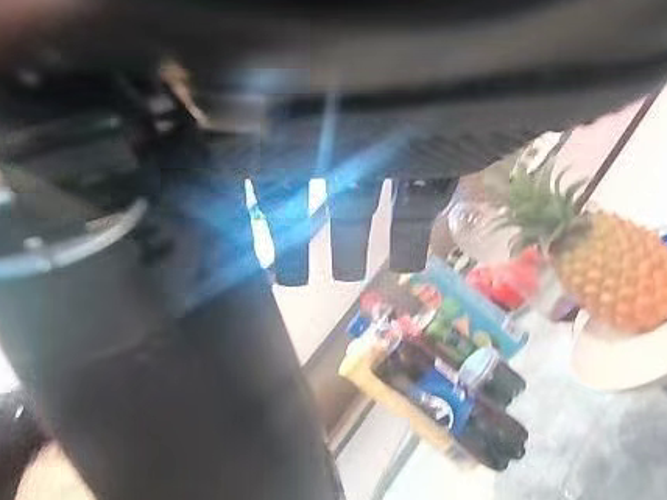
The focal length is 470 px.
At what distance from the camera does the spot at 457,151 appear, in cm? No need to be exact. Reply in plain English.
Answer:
The distance between the lens and the spot at 457,151 is 7 cm.
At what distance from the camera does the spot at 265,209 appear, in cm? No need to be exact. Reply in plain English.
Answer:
The distance between the lens and the spot at 265,209 is 13 cm.
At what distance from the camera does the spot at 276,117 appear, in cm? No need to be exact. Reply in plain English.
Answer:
The distance between the lens and the spot at 276,117 is 6 cm.
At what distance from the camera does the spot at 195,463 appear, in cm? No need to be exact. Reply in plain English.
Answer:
The distance between the lens and the spot at 195,463 is 6 cm.
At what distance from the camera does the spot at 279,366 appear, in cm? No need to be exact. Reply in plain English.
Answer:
The distance between the lens and the spot at 279,366 is 7 cm.
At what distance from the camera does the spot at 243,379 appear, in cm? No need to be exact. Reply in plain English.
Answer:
The distance between the lens and the spot at 243,379 is 6 cm.
